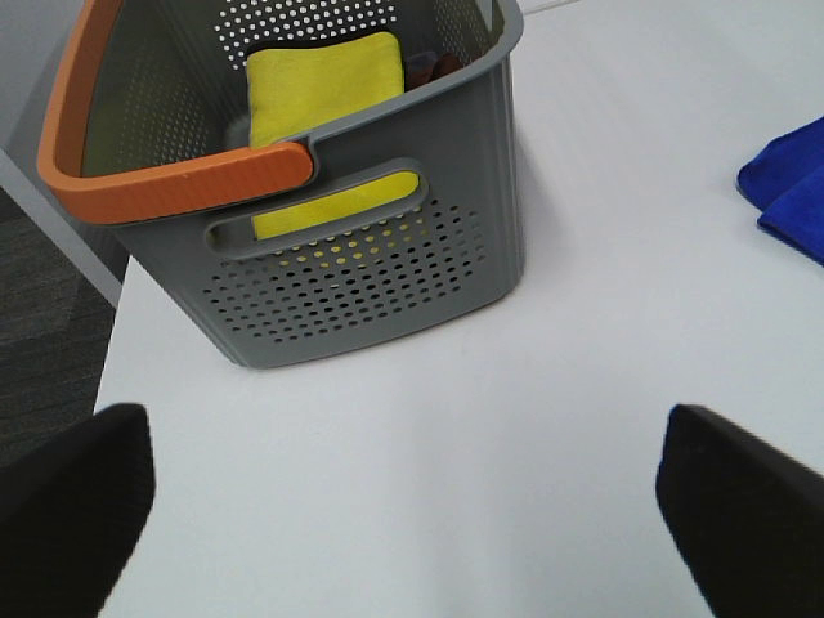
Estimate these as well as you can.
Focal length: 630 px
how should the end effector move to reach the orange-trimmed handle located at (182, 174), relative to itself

My fingers reach the orange-trimmed handle located at (182, 174) once I move 98 millimeters left, 16 millimeters up and 180 millimeters forward.

